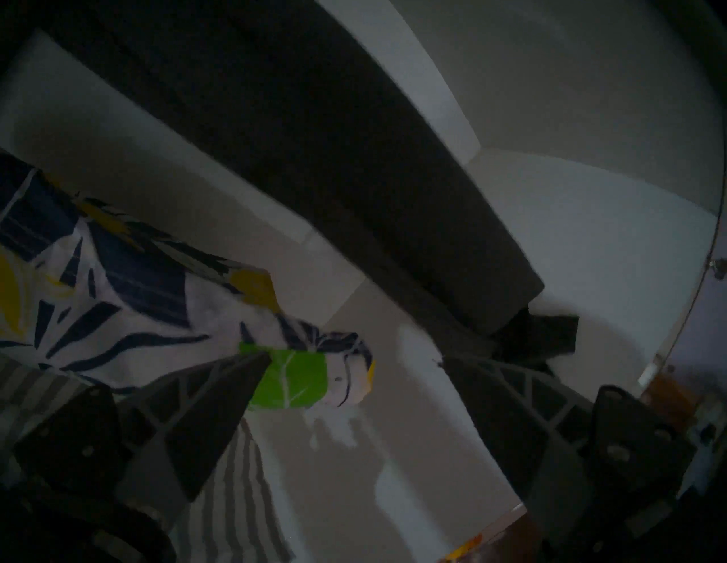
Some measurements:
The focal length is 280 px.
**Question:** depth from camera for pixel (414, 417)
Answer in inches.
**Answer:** About 16.6 inches.

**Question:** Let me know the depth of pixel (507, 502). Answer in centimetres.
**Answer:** I'd estimate 28.0 centimetres.

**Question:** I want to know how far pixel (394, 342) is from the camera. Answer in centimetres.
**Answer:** 52.6 centimetres or so.

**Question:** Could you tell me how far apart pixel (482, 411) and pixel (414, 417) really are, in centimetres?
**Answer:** Best guess: 37.7 centimetres.

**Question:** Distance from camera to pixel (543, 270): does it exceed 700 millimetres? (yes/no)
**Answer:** No

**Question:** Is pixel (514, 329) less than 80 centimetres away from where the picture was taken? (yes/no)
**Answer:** Yes

